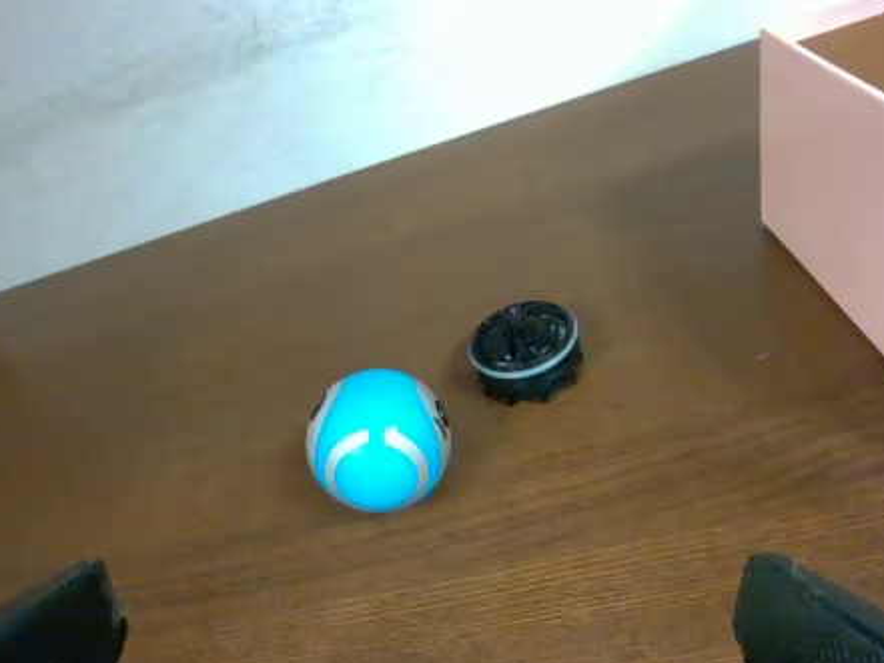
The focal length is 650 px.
- Let me know whether the blue ball exceeds 0.14 m in width.
(A) No (B) Yes
- (A)
- Depth to the blue ball, please.
(A) 1.903 m (B) 0.968 m (C) 0.250 m (D) 0.492 m
- (C)
